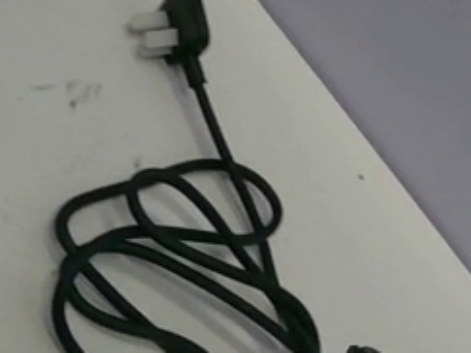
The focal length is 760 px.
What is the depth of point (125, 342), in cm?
38.8
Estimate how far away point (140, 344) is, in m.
0.393
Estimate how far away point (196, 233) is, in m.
0.405
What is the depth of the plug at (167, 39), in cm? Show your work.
True span ≈ 3.8 cm
Edge pixels: (140, 39), (208, 39)
Span in the image = 208 - 140 = 68 px
Depth = focal length · true span / span in the image = 760 · 3.8 / 68 = 42.5 cm
